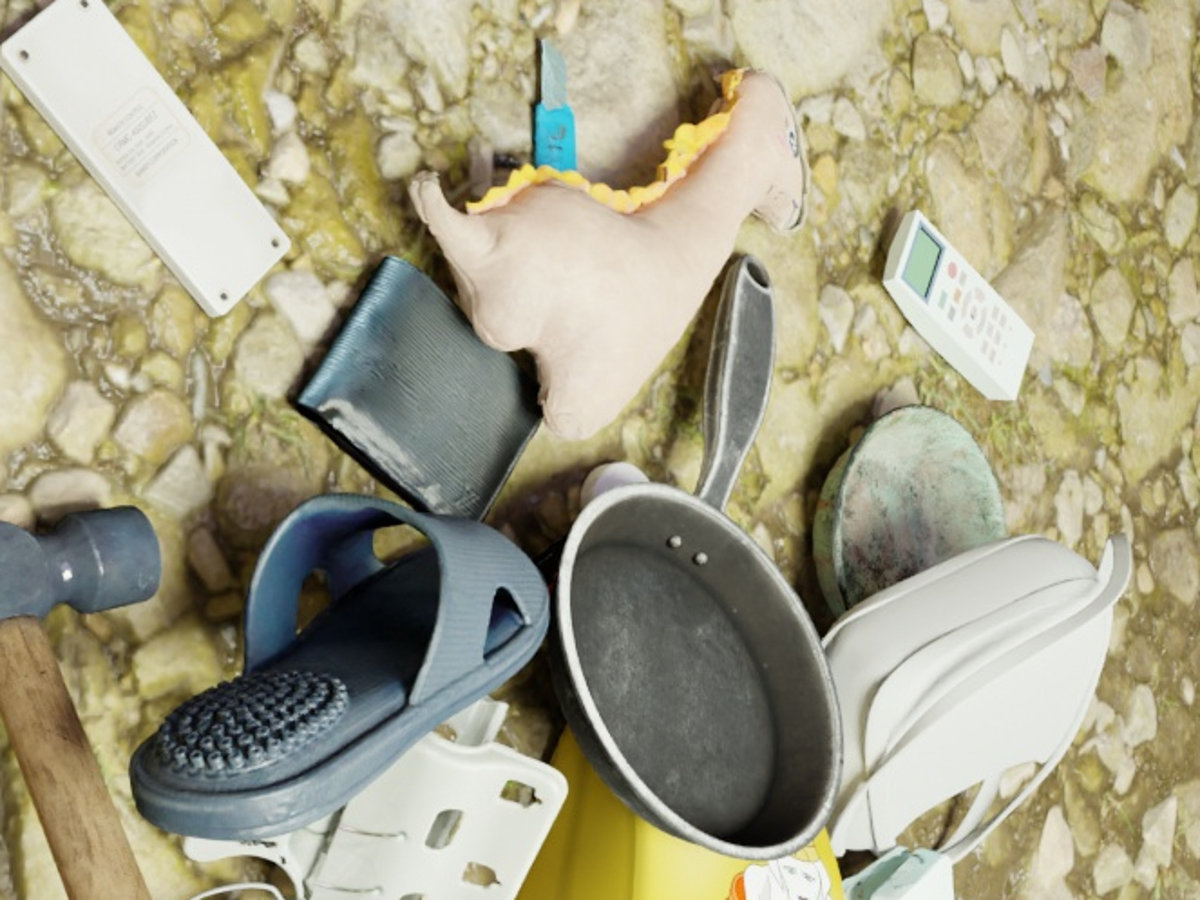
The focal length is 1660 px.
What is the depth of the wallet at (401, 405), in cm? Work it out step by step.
Edge pixels: (334, 335), (519, 459)
Actual span across the view: about 10.3 cm
Span in the image = sqrt((519 - 334)^2 + (459 - 335)^2) = 223 px
Depth = focal length * actual span / span in the image = 1660 * 10.3 / 223 = 76.7 cm
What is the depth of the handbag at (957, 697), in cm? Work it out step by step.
Edge pixels: (964, 553), (961, 859)
Actual span across the view: about 17.2 cm
Span in the image = sqrt((964 - 961)^2 + (859 - 553)^2) = 306 px
Depth = focal length * actual span / span in the image = 1660 * 17.2 / 306 = 93.3 cm
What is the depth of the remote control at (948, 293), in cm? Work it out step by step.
Edge pixels: (889, 243), (1022, 382)
Actual span across the view: about 11.8 cm
Span in the image = sqrt((1022 - 889)^2 + (382 - 243)^2) = 192 px
Depth = focal length * actual span / span in the image = 1660 * 11.8 / 192 = 102.0 cm
